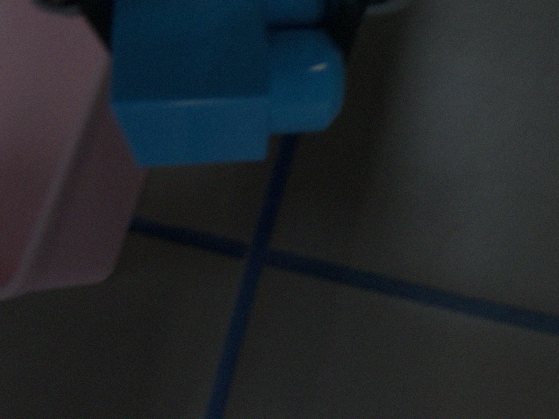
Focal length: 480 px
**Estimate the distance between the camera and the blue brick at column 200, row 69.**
4.3in

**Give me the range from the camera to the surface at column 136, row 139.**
4.6in

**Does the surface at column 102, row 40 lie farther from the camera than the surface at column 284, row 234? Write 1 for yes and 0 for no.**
0

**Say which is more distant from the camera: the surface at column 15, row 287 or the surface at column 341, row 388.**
the surface at column 341, row 388

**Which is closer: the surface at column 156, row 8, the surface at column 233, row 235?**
the surface at column 156, row 8

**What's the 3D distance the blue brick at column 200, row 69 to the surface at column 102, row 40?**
1.3in

